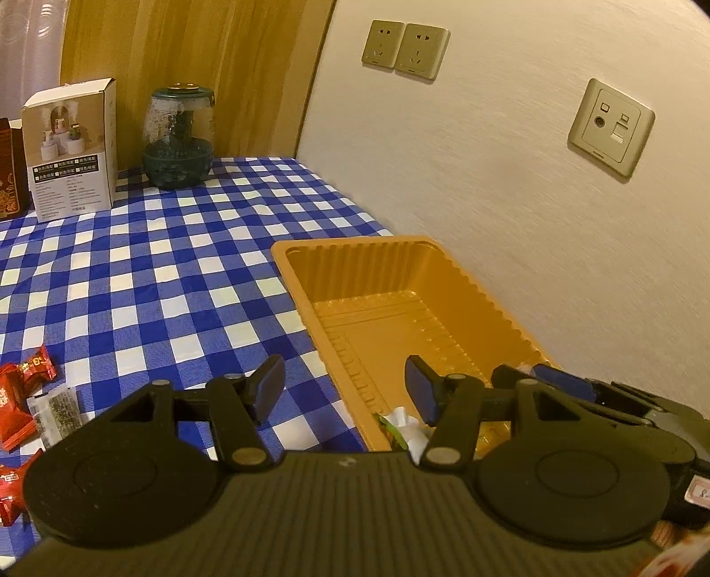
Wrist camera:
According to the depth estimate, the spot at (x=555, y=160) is 30.6 cm from the camera.
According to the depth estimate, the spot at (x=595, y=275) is 29.5 cm from the camera.
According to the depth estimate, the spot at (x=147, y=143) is 42.4 cm from the camera.
